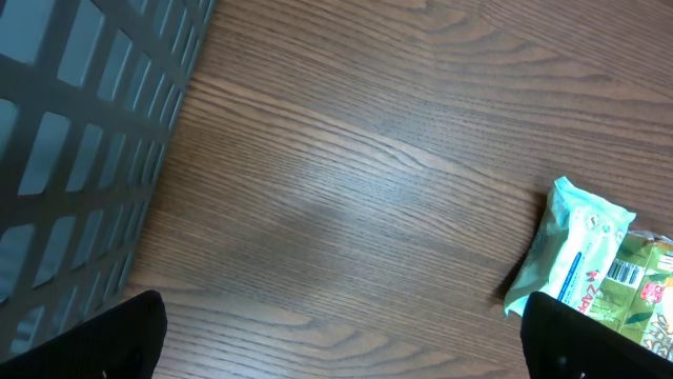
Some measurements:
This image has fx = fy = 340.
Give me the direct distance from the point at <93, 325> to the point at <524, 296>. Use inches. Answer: 11.7 inches
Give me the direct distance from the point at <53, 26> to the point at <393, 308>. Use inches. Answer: 10.9 inches
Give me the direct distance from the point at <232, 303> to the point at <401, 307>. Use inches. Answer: 5.5 inches
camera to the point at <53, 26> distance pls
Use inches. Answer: 3.7 inches
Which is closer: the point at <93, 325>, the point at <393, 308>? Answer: the point at <93, 325>
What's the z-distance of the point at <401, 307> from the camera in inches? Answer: 11.5 inches
